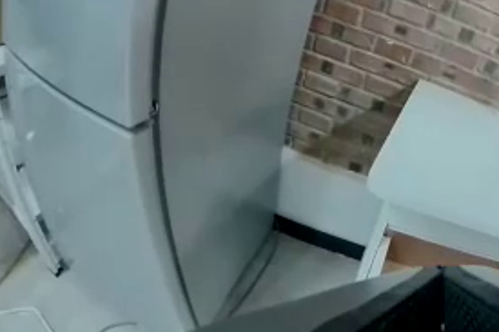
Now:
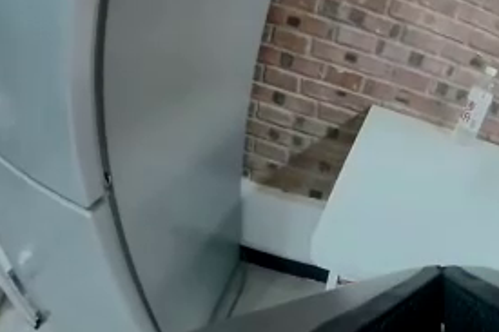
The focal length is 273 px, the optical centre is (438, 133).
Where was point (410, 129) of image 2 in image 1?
[458, 103]
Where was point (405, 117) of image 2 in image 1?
[452, 93]
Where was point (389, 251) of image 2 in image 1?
[448, 194]
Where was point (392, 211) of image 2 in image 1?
[448, 162]
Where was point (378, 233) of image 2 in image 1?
[436, 177]
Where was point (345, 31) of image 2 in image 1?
[397, 4]
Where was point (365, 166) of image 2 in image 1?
[418, 122]
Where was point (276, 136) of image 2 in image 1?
[321, 106]
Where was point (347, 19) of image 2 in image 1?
out of view
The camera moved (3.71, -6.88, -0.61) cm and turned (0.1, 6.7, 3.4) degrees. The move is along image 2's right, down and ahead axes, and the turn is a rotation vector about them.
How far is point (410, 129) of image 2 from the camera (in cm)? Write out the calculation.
In image 1: (458, 103)
Lens distortion: small
With the camera's turn undone = (458, 103) rotated by (-0.1, -6.7, -3.4) degrees = (424, 103)
Shift in y = 103 - 129 = -26 px
Pixels from centre = 103 - 133 = -30 px
Depth = (focal length * move down - pixels from centre * move ahead) / shift = (273 * (-6.88) - (-30) * (-0.61)) / (-26) = (-1878.24 - 18.3) / (-26) = -1896.54 / (-26) = 72.9 cm
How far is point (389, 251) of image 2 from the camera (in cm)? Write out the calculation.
In image 1: (448, 194)
Lens distortion: too large to triangulate
Depth by eye ≈ 29.9 cm
